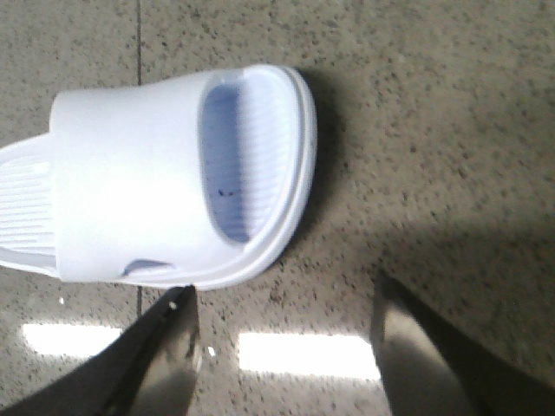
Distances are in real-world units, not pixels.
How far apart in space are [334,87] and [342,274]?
0.297 feet

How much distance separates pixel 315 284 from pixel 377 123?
8.0 cm

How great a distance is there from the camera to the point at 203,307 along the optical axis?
0.223 meters

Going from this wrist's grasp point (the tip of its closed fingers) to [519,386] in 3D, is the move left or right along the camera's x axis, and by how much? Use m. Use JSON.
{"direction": "right", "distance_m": 0.035}

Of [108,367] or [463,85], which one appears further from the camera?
[463,85]

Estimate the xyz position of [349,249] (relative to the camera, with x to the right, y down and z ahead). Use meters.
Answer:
(0.034, 0.023, 0.195)

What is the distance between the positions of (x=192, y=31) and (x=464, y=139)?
16.5cm

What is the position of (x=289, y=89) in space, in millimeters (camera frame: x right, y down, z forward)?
(6, -46, 184)

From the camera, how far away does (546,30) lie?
174 mm

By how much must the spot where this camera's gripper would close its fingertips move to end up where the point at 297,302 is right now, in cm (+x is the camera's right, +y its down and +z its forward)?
(0.8, 1.7, 8.5)

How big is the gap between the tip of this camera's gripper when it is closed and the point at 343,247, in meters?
0.085

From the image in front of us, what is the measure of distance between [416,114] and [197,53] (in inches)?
5.21

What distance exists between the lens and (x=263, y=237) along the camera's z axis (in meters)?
0.186

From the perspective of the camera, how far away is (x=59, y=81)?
300 mm

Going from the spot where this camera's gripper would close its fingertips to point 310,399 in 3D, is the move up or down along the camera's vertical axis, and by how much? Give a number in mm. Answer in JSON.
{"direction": "down", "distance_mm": 58}

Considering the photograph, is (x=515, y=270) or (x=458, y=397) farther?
(x=515, y=270)

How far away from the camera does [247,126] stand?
0.201 meters

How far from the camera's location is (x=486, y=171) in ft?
0.576

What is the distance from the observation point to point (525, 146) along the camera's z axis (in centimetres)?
17.1

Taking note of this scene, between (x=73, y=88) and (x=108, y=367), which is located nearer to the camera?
(x=108, y=367)

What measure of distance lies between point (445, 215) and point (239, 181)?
9.1 centimetres

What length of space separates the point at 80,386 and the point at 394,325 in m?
0.072

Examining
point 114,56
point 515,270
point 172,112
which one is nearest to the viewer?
point 515,270

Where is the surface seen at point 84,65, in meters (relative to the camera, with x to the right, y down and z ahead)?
(-0.128, -0.089, 0.291)

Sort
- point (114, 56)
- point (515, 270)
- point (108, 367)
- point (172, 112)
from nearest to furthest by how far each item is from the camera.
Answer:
point (108, 367) < point (515, 270) < point (172, 112) < point (114, 56)

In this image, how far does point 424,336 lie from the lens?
93 millimetres

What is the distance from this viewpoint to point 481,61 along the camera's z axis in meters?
0.183
